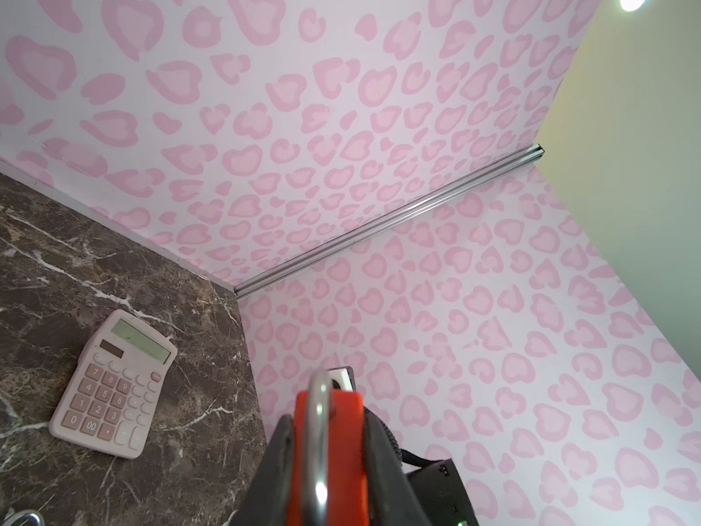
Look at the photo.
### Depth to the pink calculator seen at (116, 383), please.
0.353 m

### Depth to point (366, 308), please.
0.838 m

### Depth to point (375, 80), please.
0.506 m

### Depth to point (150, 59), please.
0.340 m

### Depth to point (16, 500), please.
0.241 m

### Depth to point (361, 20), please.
0.417 m

